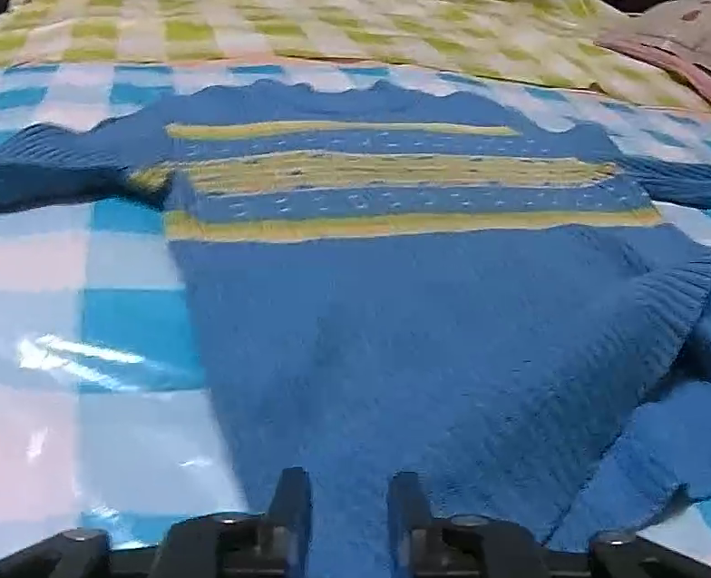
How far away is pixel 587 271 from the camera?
0.360m

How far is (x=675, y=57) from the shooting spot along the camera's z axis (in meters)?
1.011

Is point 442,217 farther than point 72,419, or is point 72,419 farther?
point 442,217

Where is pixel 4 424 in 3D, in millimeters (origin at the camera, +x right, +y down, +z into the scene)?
(-126, 47, 216)

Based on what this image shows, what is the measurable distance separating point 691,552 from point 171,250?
0.264 metres

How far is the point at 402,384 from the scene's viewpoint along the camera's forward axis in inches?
10.43

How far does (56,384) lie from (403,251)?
181 millimetres

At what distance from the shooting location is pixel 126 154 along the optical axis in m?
0.408

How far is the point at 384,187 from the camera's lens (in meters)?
0.413

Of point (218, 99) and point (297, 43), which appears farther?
point (297, 43)

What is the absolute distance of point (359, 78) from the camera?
0.670m

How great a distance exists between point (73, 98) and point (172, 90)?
0.299ft

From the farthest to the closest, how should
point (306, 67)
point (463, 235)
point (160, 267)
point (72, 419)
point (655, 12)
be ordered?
point (655, 12)
point (306, 67)
point (463, 235)
point (160, 267)
point (72, 419)

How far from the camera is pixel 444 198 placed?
1.345 ft

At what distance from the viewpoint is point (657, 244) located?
40.6 cm

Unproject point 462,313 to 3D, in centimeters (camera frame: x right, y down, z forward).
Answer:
(4.9, 1.1, 30.7)

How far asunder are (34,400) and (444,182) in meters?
0.296

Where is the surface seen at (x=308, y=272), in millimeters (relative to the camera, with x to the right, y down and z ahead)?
(-21, -8, 312)

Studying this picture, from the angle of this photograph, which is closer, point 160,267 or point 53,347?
point 53,347

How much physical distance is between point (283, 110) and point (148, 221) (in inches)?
8.19

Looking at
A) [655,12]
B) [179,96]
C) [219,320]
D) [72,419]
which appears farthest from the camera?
[655,12]

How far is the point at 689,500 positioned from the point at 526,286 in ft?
0.447

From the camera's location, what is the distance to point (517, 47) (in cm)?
95.4
